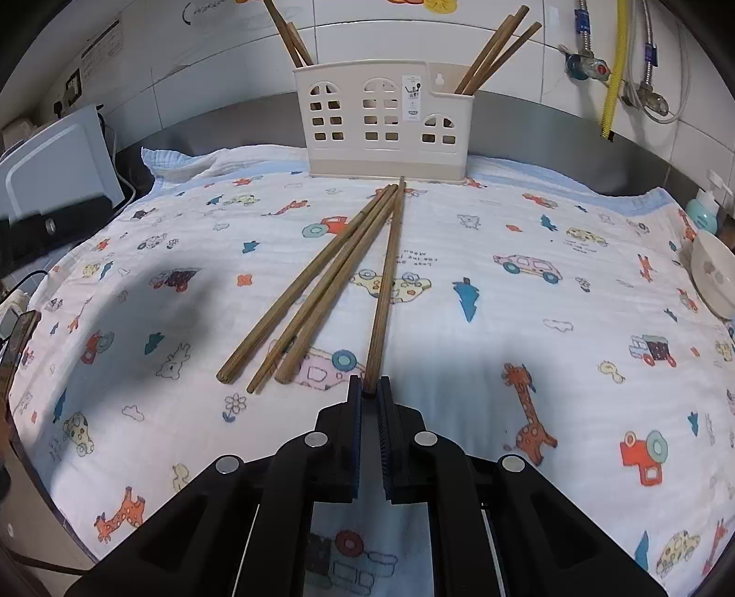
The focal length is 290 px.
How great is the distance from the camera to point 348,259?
0.630 feet

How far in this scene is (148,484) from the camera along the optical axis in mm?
86

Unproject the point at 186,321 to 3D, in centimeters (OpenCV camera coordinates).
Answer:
(-12.1, 1.4, 16.3)

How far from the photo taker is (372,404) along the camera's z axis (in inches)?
4.77

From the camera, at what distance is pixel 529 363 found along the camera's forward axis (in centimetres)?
13.0

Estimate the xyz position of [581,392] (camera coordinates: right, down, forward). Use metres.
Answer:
(0.114, 0.048, 0.114)

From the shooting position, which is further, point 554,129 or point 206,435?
point 554,129

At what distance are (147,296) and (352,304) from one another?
173 millimetres

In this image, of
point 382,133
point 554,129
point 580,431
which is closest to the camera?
point 580,431

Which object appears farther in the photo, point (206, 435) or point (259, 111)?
point (259, 111)

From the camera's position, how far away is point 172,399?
122 millimetres

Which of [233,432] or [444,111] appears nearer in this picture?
[233,432]

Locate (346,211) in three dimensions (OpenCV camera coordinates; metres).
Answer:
(-0.019, -0.078, 0.248)

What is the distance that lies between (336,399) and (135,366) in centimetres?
13.7

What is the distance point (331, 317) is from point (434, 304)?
5.9 cm

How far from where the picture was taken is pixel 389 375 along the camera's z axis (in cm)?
13.2

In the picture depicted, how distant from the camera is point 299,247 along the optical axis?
0.212 m

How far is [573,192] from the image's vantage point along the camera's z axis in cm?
30.7

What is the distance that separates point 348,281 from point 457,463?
135 mm

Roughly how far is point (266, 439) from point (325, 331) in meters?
0.065

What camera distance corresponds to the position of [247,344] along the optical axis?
144mm

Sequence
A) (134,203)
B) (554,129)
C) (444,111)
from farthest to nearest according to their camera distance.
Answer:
(134,203) > (554,129) > (444,111)
